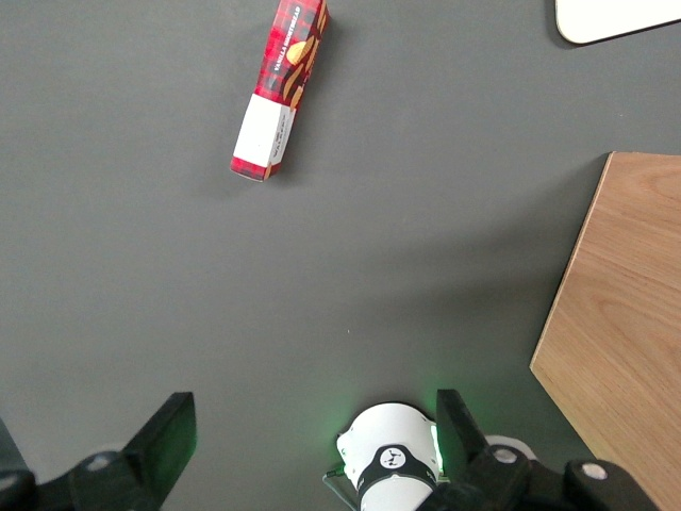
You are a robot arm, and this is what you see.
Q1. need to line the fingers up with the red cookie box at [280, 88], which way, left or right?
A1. Left.

